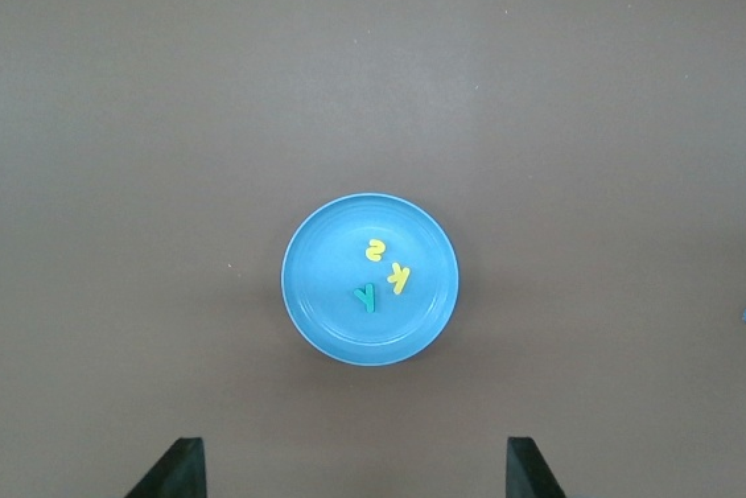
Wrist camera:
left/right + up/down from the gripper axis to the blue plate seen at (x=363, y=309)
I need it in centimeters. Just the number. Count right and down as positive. (-2.1, 3.9)
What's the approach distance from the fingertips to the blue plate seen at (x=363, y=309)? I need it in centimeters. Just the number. 43.0
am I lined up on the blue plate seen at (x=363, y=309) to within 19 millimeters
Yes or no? No
